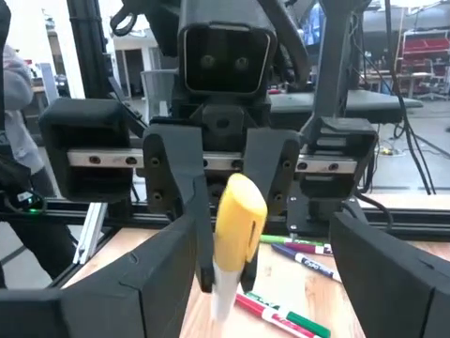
(1) Which horizontal side of the robot's hand does the blue marker at (282, 249) occupy in the photo?
Solution: Right.
(2) Tell me the move, in the camera's own directions (left/right, up/down, forward/back), that brings the yellow-capped marker at (243, 205) to where the red marker at (253, 306) is. No need to be exact.
Solution: 2 cm right / 14 cm down / 25 cm forward.
(3) If the robot picked up the red marker at (253, 306) and carried it over to the blue marker at (282, 249), would it move up or down in the image?
Solution: Up.
(4) Moving 50 cm along the pointing direction, do the gripper's fingertips overshoot the blue marker at (282, 249)? Answer yes or no.
Solution: Yes.
